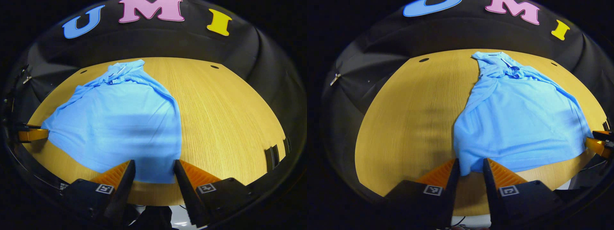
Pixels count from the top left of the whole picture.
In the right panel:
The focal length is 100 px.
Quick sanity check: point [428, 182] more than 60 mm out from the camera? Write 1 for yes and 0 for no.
1
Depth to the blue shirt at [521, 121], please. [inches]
7 in.
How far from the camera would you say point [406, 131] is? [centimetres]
19 cm.
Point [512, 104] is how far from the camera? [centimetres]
20 cm.
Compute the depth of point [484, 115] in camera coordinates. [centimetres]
19 cm.
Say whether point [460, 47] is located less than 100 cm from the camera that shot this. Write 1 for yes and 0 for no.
1
